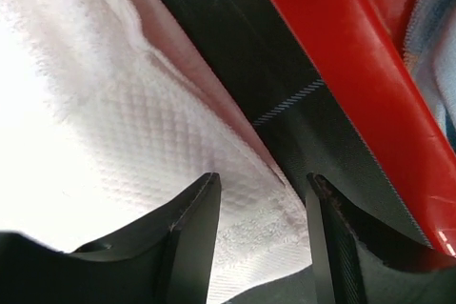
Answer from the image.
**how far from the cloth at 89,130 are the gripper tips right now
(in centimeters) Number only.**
7.2

